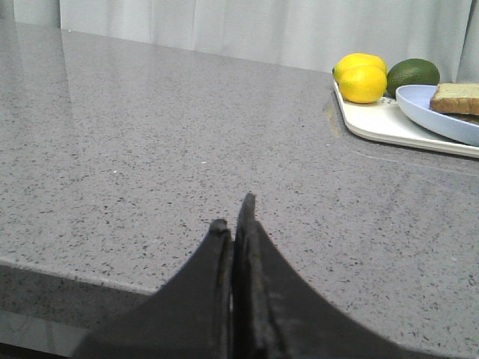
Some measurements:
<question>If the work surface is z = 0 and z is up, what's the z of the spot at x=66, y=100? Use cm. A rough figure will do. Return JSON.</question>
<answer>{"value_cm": 0}</answer>
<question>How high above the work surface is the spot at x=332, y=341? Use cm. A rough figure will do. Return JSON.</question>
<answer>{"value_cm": 10}</answer>
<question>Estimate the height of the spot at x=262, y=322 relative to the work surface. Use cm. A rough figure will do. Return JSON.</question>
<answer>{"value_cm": 9}</answer>
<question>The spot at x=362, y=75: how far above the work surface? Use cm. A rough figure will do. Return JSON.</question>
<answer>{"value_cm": 4}</answer>
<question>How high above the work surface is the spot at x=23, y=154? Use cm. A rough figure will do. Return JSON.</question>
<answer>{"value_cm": 0}</answer>
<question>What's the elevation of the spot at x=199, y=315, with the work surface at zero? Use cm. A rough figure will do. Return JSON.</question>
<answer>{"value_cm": 10}</answer>
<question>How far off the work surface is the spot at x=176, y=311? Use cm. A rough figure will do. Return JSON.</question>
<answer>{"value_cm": 10}</answer>
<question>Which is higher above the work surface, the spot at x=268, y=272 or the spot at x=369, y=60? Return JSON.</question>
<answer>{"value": "spot at x=268, y=272"}</answer>
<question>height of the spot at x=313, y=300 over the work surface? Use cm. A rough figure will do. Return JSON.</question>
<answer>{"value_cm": 9}</answer>
